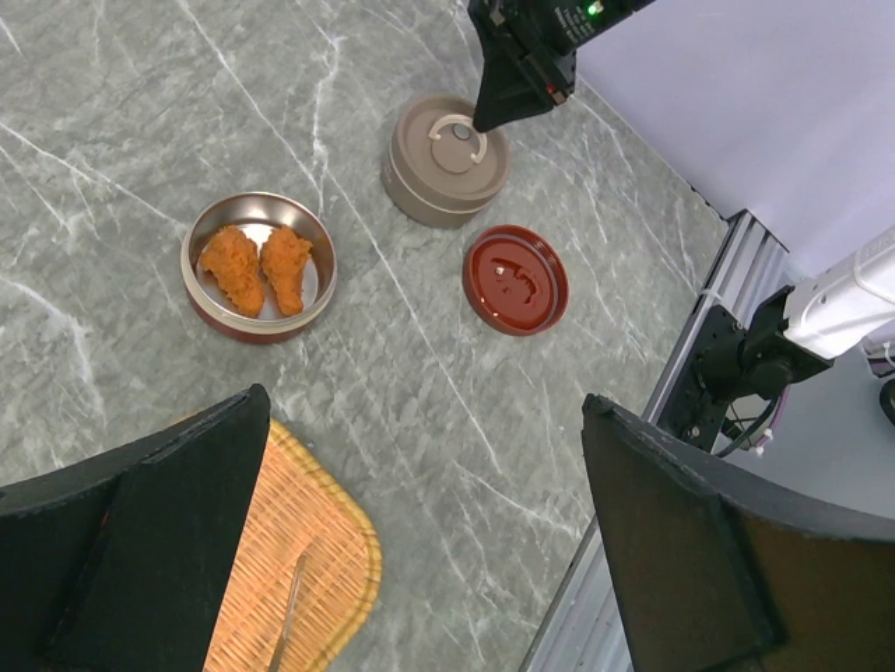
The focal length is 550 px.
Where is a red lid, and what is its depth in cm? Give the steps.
Location: (513, 273)
Endpoints: (475, 241), (555, 322)
Span in pixels = sqrt((555 - 475)^2 + (322 - 241)^2) = 114 px
True span ≈ 11.7 cm
Depth = focal length * true span / span in pixels = 550 * 11.7 / 114 = 56.4 cm
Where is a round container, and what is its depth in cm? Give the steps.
Location: (256, 210)
Endpoints: (241, 193), (277, 340)
Span in pixels = sqrt((277 - 241)^2 + (340 - 193)^2) = 151 px
True span ≈ 11.9 cm
Depth = focal length * true span / span in pixels = 550 * 11.9 / 151 = 43.3 cm
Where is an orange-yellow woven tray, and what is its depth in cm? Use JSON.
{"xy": [299, 507], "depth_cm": 41.0}
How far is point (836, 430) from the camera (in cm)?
71.6
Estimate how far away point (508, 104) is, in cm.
44.3
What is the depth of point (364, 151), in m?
0.547
